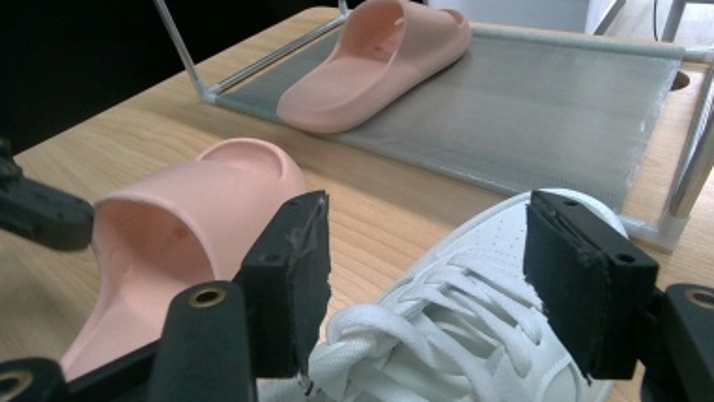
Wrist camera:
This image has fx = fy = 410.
Q: Looking at this photo, what's the depth of the pink slide sandal seen at (404, 40)? Use a full sentence.
A: The camera sees the pink slide sandal seen at (404, 40) at a depth of 38.3 centimetres.
Q: Guess how far the white sneaker seen at (447, 352) is from the lens. Use a full sentence.
A: Relative to the camera, the white sneaker seen at (447, 352) sits at a depth of 12.1 centimetres.
Q: What's your best estimate of how long the pink slide sandal seen at (404, 40) is? Use a full sentence.
A: Physically, the pink slide sandal seen at (404, 40) is about 19.8 centimetres in length.
Q: For the log: distance between the white sneaker seen at (447, 352) and the pink slide sandal seen at (404, 40)? Use a full sentence.
A: The white sneaker seen at (447, 352) and the pink slide sandal seen at (404, 40) sit about 32.7 centimetres from each other.
